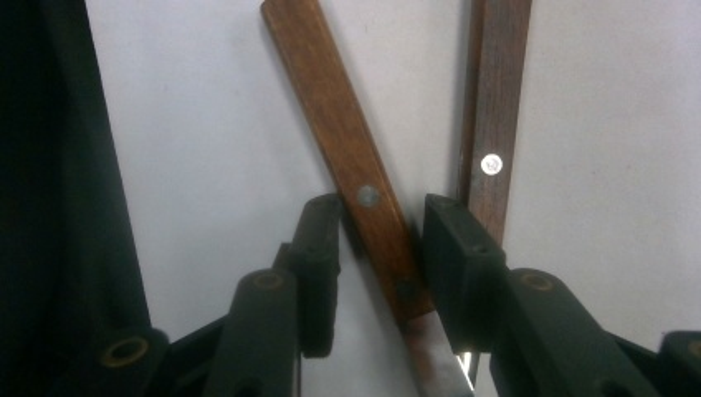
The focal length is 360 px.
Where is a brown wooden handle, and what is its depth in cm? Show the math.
Location: (295, 20)
Edge pixels: (328, 164), (374, 145)
Apparent size = √((374 − 328)² + (164 − 145)²) = 50 px
True size ≈ 1.4 cm
Depth = focal length × true size ÷ apparent size = 360 × 1.4 ÷ 50 = 10.1 cm
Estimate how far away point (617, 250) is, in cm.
11.2
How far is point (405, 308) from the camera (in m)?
0.098
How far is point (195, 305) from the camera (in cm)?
11.0
